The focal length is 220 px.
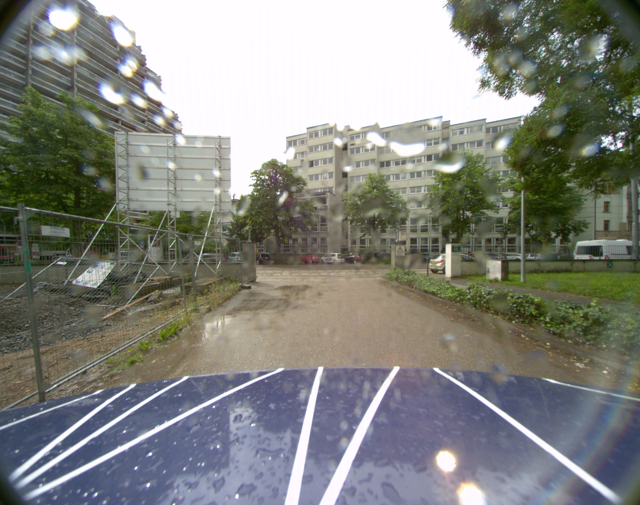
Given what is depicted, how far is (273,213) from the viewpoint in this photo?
89.4 ft

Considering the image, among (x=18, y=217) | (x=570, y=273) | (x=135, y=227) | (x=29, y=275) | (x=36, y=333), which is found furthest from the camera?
(x=135, y=227)

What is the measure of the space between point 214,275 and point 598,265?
20.3m

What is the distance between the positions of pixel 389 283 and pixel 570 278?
8.60 metres

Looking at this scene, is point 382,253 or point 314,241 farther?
point 314,241

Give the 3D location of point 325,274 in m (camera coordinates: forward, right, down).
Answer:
(17.05, 0.28, 1.47)

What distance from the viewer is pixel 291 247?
41363 millimetres

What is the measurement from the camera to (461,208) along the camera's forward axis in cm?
3527

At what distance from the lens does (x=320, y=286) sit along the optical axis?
1058 cm

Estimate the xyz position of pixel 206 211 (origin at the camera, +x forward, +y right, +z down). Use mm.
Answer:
(10311, -5289, -2000)

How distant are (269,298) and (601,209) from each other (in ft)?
210

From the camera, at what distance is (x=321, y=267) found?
75.5ft

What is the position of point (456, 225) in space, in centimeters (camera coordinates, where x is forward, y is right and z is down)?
(3439, 2070, -454)

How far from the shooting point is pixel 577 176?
4.19 m

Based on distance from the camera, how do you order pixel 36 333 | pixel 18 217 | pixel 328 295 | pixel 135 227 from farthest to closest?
pixel 135 227
pixel 18 217
pixel 328 295
pixel 36 333

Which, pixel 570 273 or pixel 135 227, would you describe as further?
pixel 135 227

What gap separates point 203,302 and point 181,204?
5924mm

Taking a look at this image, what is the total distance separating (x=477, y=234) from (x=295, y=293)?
145ft

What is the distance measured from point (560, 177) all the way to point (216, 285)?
451 inches

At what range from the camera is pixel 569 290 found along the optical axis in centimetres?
726

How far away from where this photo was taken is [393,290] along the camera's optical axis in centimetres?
872

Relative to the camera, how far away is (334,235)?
134 ft

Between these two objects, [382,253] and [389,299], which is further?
[382,253]
